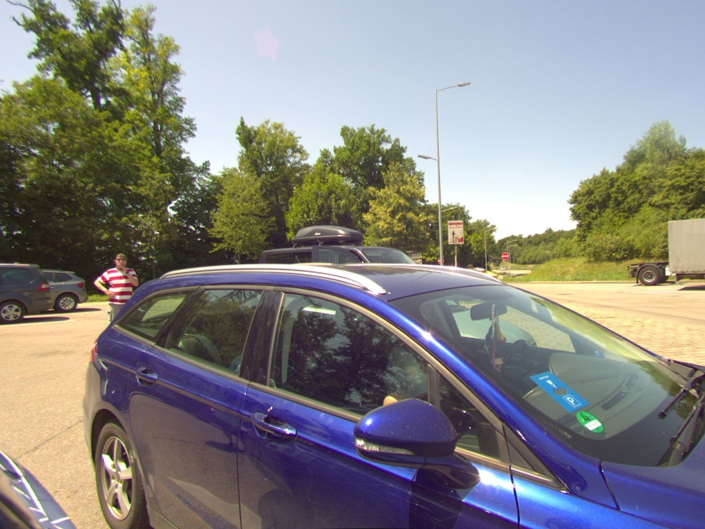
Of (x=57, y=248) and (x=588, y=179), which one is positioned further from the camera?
(x=588, y=179)

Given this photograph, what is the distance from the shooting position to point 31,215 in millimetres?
25814

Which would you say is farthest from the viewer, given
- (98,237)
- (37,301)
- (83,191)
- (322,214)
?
(322,214)

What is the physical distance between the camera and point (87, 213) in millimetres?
26737

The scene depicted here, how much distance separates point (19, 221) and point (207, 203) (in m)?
15.8

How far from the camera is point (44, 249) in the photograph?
80.8ft

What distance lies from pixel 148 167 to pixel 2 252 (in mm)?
10974

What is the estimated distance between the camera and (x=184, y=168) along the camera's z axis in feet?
123

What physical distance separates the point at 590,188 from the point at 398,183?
1218 inches

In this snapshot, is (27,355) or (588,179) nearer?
(27,355)

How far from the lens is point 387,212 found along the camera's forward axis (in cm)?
2385

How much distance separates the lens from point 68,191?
26.9 meters

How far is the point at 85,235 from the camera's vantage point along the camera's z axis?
1136 inches

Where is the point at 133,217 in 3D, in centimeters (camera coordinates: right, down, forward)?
(-1269, -262, 2620)

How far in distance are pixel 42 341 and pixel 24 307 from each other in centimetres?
479

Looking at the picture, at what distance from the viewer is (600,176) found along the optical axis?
4667cm

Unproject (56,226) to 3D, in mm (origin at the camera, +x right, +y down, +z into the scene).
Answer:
(-15951, -2004, 24574)

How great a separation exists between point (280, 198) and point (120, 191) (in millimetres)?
20313

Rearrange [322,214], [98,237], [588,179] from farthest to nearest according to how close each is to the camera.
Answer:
1. [588,179]
2. [322,214]
3. [98,237]

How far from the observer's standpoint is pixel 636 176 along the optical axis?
150 feet

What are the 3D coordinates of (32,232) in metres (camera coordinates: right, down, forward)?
(-18.47, -1.79, 26.39)

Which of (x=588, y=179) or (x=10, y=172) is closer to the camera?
(x=10, y=172)

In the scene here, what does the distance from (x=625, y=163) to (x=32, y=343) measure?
54.6 meters
